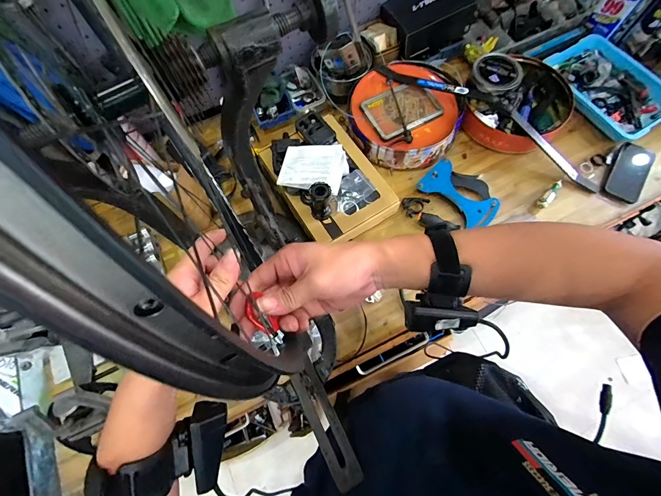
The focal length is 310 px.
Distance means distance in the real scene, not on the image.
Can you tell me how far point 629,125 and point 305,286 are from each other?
3.614 feet

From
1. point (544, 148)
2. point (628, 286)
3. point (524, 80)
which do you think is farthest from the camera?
point (524, 80)

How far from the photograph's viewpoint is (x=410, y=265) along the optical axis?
29.4cm

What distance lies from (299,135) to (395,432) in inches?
27.89

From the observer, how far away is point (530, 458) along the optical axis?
22.4 cm

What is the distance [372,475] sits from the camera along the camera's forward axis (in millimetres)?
291

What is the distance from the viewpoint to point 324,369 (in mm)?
341

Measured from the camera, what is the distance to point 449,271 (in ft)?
0.951

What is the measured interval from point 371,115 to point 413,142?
5.01 inches

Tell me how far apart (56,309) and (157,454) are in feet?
0.771

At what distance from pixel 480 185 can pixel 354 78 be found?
45.5 cm

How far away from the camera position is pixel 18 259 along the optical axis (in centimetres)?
7.2

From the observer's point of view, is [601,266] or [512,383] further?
[512,383]

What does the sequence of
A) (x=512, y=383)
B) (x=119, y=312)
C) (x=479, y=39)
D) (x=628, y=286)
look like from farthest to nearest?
(x=479, y=39) → (x=512, y=383) → (x=628, y=286) → (x=119, y=312)

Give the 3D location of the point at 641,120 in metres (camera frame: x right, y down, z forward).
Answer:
(0.864, -0.355, 0.872)

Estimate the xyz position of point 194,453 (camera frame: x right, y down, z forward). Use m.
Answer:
(-0.115, 0.174, 0.266)

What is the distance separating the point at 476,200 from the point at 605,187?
13.52 inches

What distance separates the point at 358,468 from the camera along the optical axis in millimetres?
304

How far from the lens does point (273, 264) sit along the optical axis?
0.302 m

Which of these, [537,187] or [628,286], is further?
[537,187]

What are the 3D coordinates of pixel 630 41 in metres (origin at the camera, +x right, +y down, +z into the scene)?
(0.865, -0.595, 0.906)

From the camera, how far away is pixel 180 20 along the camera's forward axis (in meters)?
0.616
